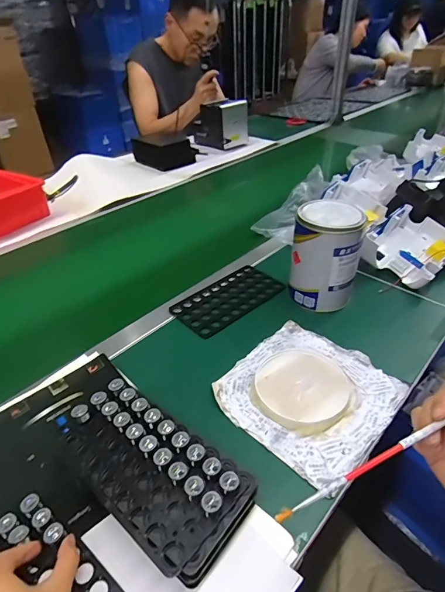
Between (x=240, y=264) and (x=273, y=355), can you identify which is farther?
(x=240, y=264)

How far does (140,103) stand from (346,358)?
1.406 m

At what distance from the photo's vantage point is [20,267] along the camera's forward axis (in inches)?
45.54

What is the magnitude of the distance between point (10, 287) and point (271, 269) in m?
0.832

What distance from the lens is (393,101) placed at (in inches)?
89.15

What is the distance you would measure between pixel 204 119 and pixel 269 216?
0.706 m

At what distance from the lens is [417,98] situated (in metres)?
2.209

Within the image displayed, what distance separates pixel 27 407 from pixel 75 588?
0.225 m

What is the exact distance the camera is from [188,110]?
1.443 metres

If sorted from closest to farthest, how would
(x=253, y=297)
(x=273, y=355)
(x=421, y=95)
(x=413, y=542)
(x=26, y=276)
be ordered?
(x=273, y=355), (x=253, y=297), (x=413, y=542), (x=26, y=276), (x=421, y=95)

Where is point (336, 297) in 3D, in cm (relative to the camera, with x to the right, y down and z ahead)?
(18.4, 0.3, 60.4)

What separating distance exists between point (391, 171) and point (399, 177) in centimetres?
7.7

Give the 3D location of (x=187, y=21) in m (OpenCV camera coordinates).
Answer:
(-0.128, -0.997, 1.383)

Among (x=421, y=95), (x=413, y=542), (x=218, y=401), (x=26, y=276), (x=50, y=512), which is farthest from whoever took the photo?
(x=421, y=95)

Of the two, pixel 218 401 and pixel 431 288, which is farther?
pixel 431 288

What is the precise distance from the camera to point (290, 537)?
35.7 cm

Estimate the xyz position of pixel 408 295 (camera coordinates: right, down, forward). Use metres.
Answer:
(0.329, 0.000, 0.660)

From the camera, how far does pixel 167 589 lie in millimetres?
329

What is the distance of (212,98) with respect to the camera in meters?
1.403

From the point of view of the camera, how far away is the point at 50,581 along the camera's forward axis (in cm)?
30.0

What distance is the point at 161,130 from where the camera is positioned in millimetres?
1539

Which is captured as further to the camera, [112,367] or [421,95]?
[421,95]

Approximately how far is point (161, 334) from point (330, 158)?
1.218m
